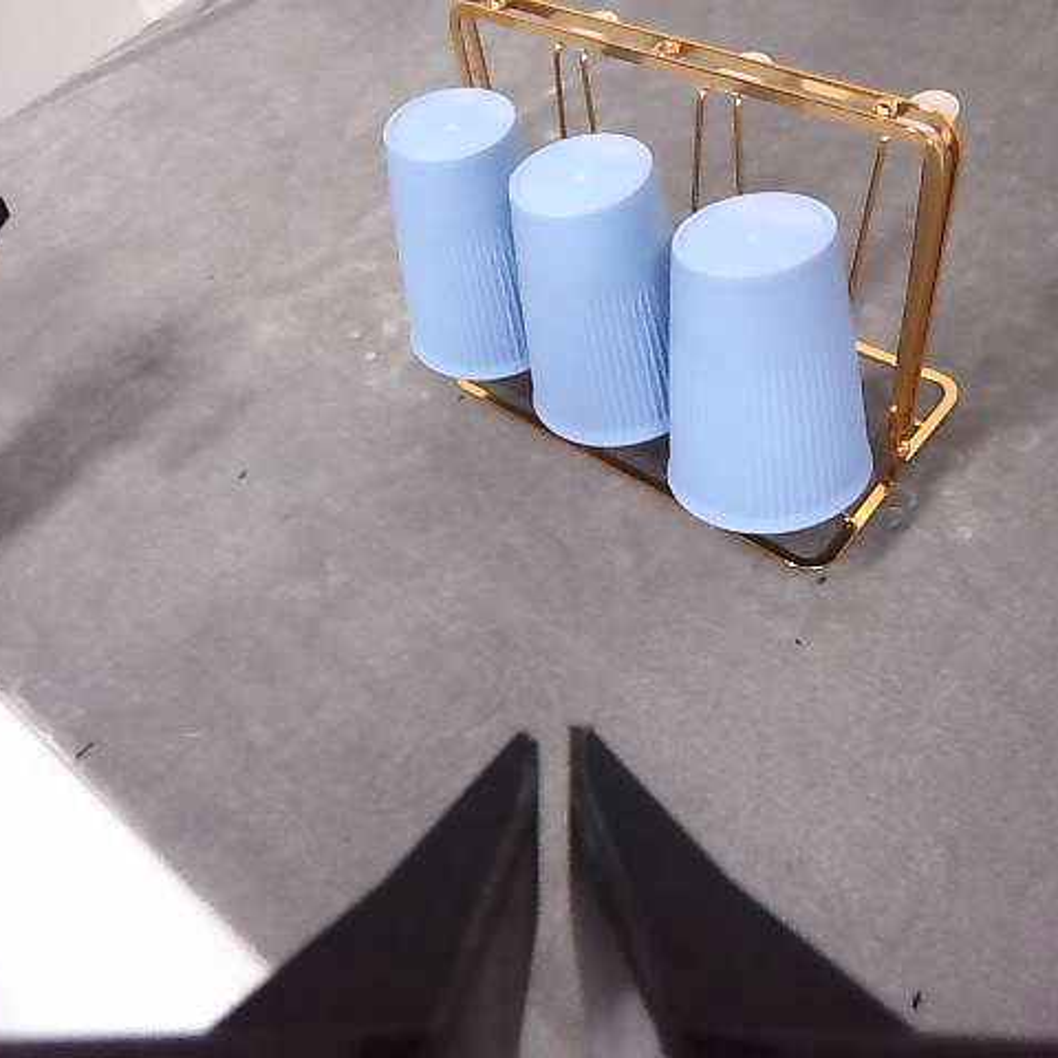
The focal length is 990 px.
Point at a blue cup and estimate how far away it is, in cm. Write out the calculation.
Location: (455, 148)
Edges: (453, 89), (456, 375)
Apparent size = √((456 − 453)² + (375 − 89)²) = 286 px
Actual size ≈ 12.3 cm
Distance from the camera = focal length × actual size ÷ apparent size = 990 × 12.3 ÷ 286 = 42.6 cm
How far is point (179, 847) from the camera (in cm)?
40.3
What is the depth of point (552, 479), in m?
0.484
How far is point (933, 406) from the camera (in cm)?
46.6
